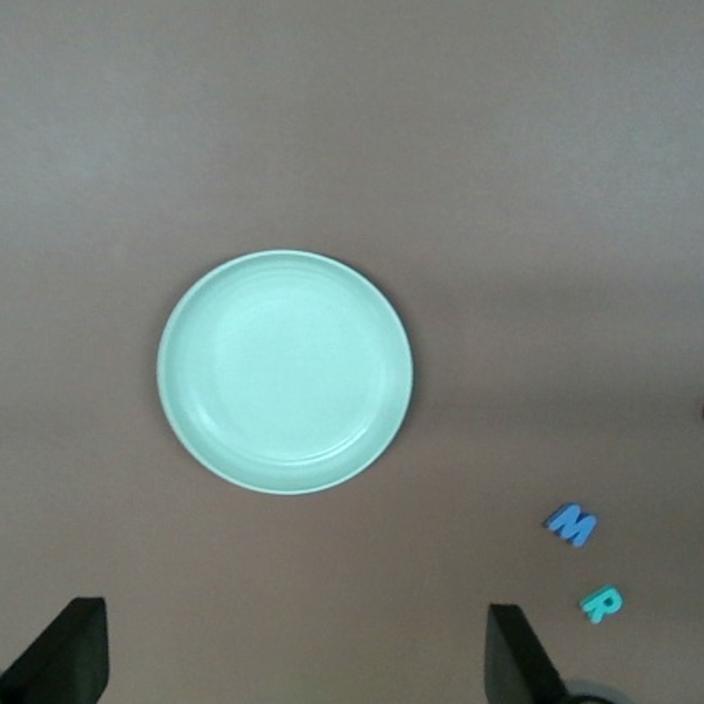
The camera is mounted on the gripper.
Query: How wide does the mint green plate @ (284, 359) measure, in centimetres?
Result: 20.0 centimetres.
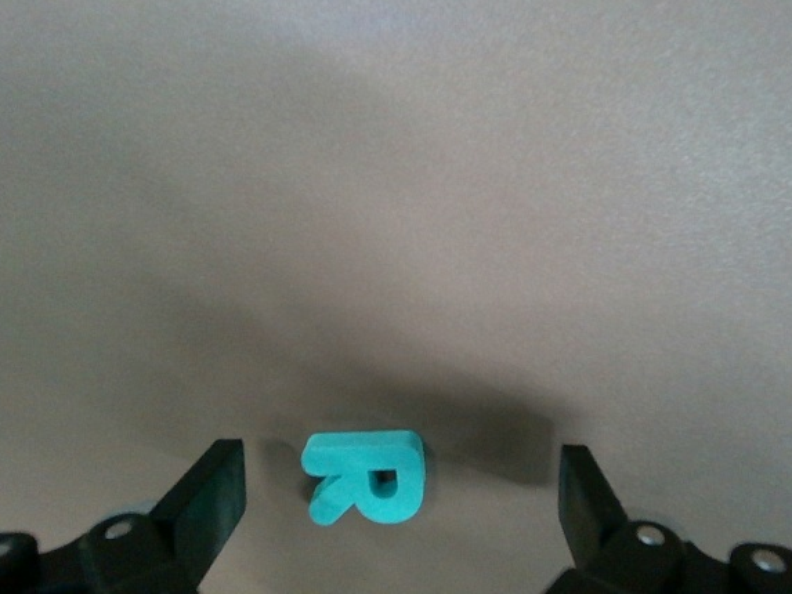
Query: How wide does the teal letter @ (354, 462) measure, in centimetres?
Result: 2.9 centimetres.
